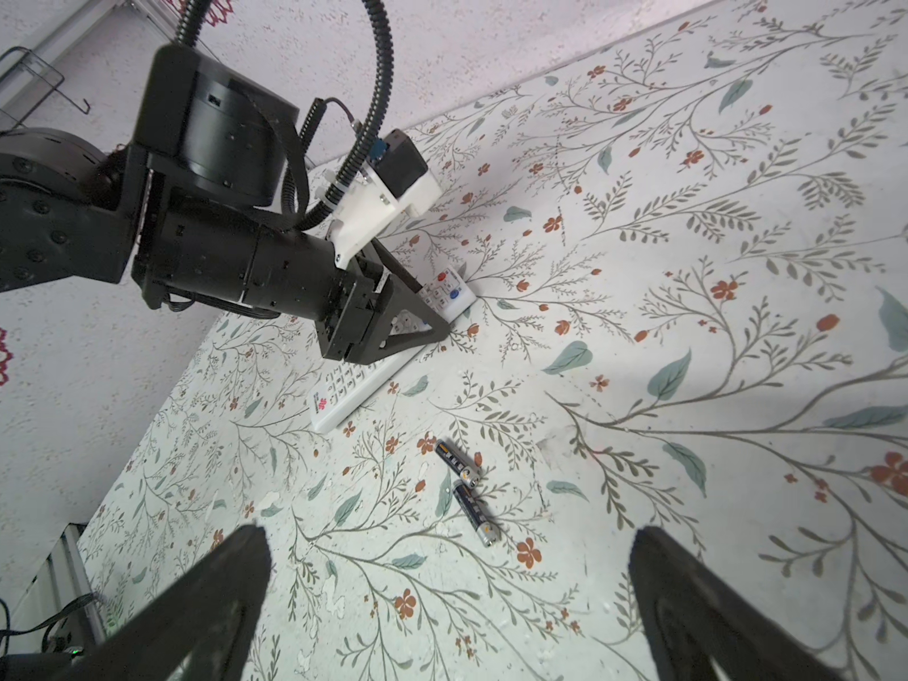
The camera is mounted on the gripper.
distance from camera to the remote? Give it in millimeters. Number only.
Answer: 355
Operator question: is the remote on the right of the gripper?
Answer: no
